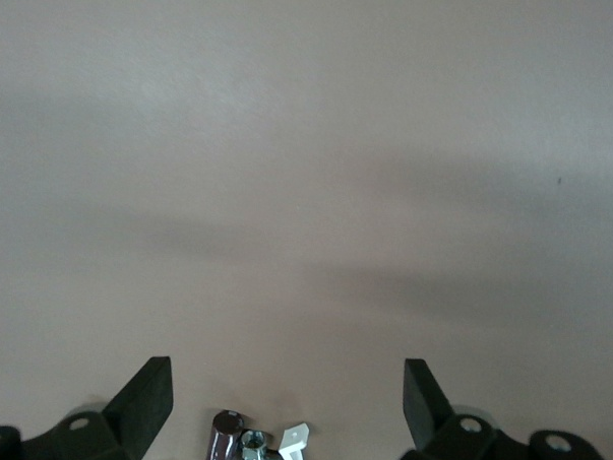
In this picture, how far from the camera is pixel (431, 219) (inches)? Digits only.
12.4
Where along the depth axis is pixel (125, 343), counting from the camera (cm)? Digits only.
37.0
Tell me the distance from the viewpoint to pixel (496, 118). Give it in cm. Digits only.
29.3
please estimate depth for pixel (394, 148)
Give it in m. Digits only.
0.305
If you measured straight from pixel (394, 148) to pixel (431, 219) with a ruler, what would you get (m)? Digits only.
0.064
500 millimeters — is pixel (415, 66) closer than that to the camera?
Yes.
